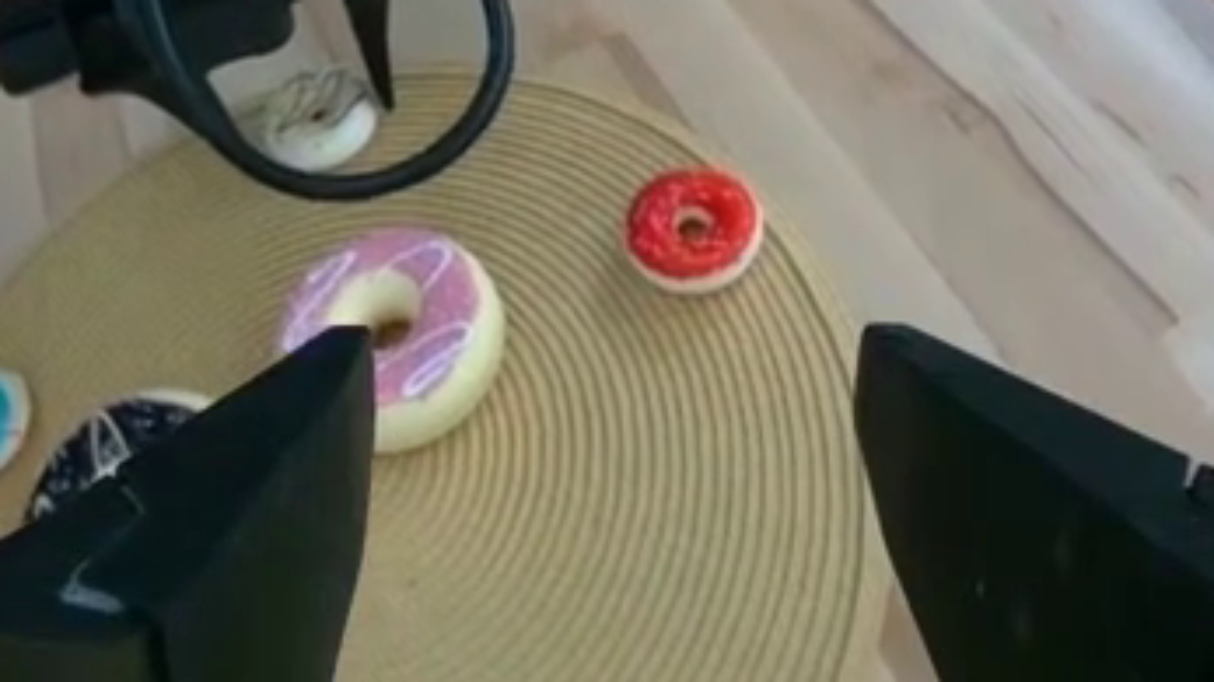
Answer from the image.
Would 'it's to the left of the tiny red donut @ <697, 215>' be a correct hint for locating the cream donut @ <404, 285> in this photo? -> Yes.
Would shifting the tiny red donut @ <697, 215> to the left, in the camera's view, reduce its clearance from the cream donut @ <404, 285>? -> Yes.
